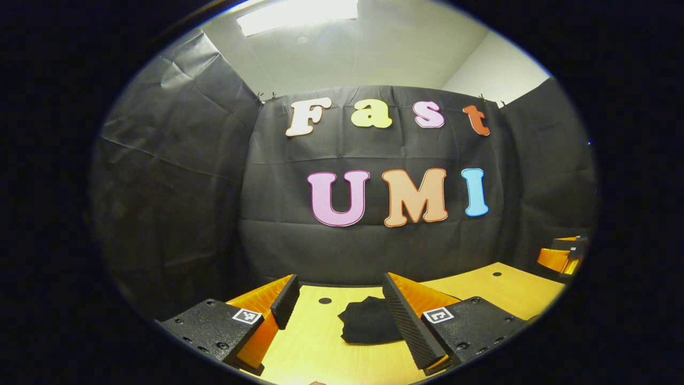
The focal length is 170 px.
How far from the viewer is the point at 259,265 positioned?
76.1 centimetres

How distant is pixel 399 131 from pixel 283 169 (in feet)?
2.183

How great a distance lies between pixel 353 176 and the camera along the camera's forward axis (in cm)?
79.6

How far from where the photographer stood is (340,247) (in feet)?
2.476

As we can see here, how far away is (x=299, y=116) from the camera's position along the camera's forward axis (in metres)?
0.937

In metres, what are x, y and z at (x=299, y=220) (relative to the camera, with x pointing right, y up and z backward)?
(-0.204, -0.145, -0.795)

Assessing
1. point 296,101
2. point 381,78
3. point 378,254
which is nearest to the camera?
point 378,254

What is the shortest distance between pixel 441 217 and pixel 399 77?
1.459 metres

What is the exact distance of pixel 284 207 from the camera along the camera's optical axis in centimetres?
81.5

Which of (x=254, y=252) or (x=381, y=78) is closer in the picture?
(x=254, y=252)

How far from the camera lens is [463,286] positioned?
49.1 centimetres

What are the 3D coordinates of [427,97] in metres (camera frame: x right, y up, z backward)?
(0.551, 0.706, -0.818)

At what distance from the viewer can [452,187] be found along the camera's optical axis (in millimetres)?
711

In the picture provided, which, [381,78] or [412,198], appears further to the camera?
[381,78]

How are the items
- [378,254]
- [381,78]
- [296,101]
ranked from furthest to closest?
[381,78], [296,101], [378,254]

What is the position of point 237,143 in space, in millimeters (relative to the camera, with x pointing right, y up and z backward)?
(-593, 332, -794)

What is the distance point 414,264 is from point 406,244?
0.427 ft

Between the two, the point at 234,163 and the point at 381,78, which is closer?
the point at 234,163

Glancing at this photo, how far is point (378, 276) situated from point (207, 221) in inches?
32.45

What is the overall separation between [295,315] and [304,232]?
0.443 m

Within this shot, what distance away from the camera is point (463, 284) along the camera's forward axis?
51.0 centimetres

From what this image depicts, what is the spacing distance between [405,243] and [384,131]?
2.127ft

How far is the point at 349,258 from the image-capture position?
2.441ft
